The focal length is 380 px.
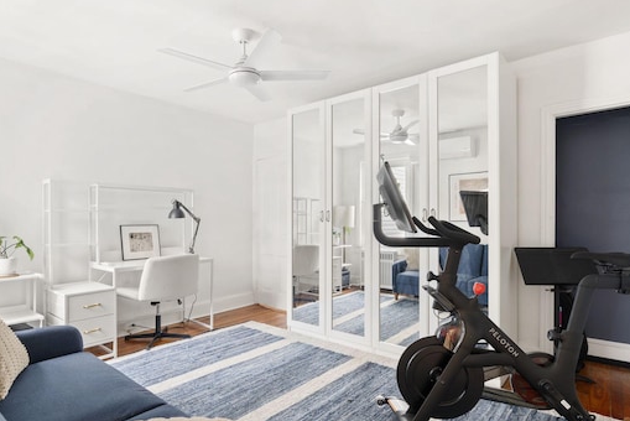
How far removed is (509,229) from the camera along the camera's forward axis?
309 cm

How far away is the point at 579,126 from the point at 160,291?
3.99m

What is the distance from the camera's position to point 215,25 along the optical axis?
2701 mm

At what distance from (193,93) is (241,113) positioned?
32.5 inches

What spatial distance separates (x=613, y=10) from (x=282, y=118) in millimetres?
3364

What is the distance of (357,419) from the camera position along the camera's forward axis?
88.5 inches

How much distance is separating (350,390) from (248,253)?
2.97 meters

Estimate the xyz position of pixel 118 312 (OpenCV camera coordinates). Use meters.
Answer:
(-2.03, 1.05, 3.75)

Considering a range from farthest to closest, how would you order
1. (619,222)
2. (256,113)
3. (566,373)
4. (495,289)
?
(256,113)
(619,222)
(495,289)
(566,373)

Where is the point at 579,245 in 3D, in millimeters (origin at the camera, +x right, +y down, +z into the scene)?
(2304, 318, 3469)

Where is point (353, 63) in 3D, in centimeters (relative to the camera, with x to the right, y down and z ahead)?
(32, -126, 340)

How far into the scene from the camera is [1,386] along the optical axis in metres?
1.40

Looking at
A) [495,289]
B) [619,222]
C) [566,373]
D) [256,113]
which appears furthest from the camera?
[256,113]

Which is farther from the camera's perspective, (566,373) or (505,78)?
(505,78)

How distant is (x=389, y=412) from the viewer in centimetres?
233

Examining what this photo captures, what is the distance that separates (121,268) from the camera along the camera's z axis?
3.38m

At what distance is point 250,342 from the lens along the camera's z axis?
355 centimetres

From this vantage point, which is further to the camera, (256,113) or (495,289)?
(256,113)

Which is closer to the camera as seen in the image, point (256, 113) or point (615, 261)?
point (615, 261)

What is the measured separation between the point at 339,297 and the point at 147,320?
6.96ft

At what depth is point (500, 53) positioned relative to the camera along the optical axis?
121 inches

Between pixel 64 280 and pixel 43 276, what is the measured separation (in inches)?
11.7

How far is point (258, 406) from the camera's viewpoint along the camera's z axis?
2346 millimetres
